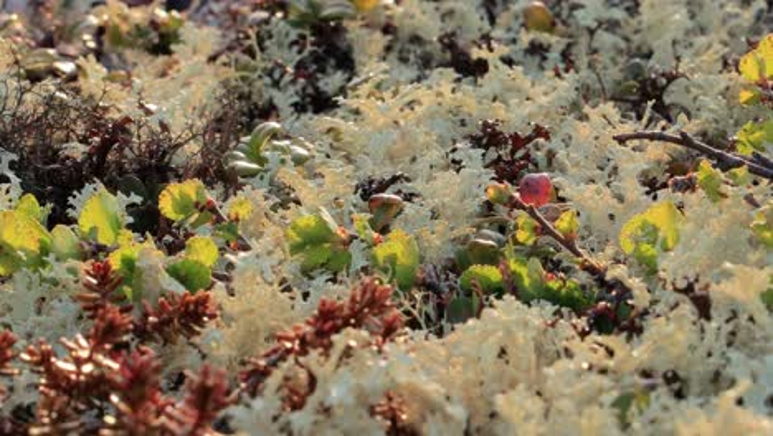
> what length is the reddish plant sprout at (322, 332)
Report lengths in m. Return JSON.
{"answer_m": 0.033}
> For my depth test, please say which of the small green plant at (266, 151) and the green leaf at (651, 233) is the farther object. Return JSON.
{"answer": "small green plant"}
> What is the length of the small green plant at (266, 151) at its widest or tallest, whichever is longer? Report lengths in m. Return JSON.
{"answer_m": 0.022}
